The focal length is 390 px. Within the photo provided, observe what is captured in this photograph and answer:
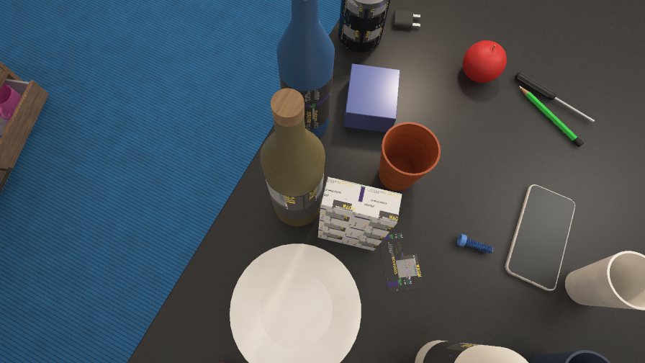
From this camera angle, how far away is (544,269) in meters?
0.592

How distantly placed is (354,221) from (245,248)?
20.8 cm

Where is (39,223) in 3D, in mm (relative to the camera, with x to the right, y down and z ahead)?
(-972, 145, 1332)

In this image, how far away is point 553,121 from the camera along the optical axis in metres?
0.686

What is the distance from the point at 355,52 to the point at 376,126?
0.560ft

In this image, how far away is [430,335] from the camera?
56.2 centimetres

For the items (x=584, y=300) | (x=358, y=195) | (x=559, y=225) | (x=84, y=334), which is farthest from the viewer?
(x=84, y=334)

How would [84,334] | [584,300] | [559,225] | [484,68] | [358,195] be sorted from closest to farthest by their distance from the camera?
[358,195] → [584,300] → [559,225] → [484,68] → [84,334]

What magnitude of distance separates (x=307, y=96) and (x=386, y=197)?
0.188 m

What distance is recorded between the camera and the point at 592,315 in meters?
0.578

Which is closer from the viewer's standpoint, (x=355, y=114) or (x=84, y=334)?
(x=355, y=114)

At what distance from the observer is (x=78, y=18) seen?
1644 mm

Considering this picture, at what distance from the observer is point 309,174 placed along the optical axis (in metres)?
0.434

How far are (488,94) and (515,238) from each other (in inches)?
10.53

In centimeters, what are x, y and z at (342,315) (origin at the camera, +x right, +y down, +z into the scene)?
(2.9, 19.3, 55.8)

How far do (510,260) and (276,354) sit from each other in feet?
1.240

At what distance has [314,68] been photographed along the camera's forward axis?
0.487 m

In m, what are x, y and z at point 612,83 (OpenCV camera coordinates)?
(0.544, -0.183, 0.726)

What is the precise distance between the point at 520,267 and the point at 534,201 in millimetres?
115

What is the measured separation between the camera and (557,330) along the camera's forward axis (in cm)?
56.9

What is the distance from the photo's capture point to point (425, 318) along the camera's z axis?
570mm

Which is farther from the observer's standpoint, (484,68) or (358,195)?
(484,68)
